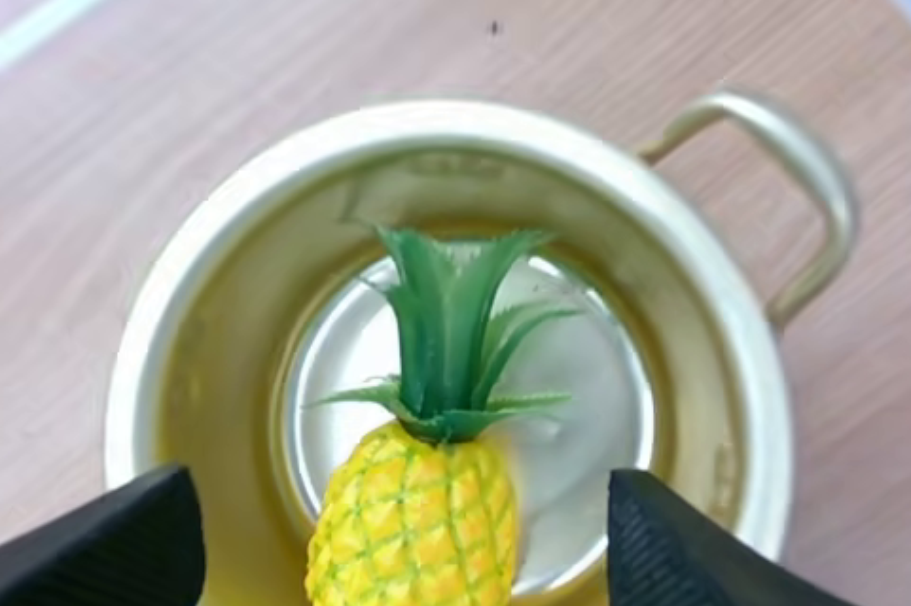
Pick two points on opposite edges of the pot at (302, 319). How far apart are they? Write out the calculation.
True span ~ 15.7 cm
Opposite edges: (108, 418), (790, 418)
Span in pixels = 790 - 108 = 682 px
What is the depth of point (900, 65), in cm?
23.1
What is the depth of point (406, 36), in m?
0.252
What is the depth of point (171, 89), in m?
0.260
